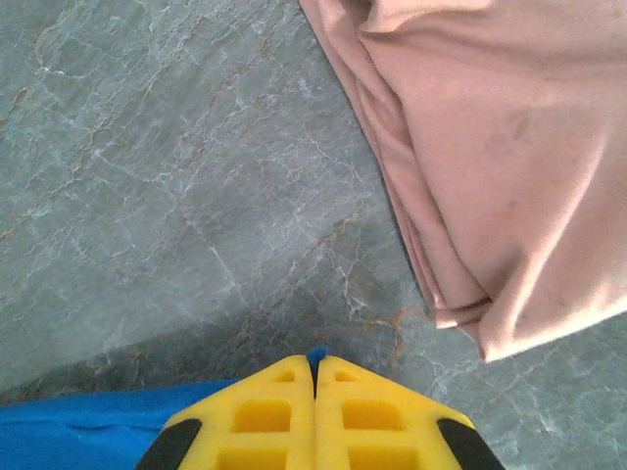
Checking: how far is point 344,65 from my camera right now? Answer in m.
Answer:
0.175 m or so.
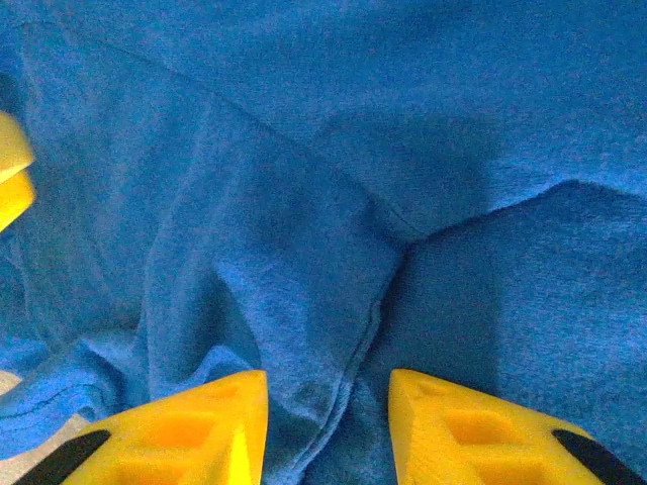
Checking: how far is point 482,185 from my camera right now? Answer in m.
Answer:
0.074 m or so.
